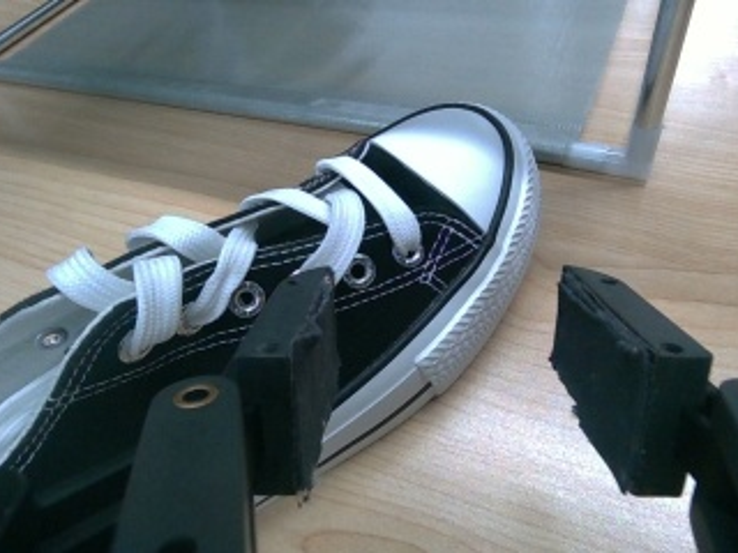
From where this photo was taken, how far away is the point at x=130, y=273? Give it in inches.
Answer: 4.9 inches.
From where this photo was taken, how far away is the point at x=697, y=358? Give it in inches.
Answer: 2.6 inches.
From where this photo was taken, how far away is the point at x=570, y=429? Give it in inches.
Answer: 6.1 inches.
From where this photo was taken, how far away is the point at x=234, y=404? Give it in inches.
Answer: 2.6 inches.
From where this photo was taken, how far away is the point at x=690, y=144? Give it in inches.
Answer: 8.4 inches.
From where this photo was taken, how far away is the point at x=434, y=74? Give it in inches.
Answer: 11.0 inches.
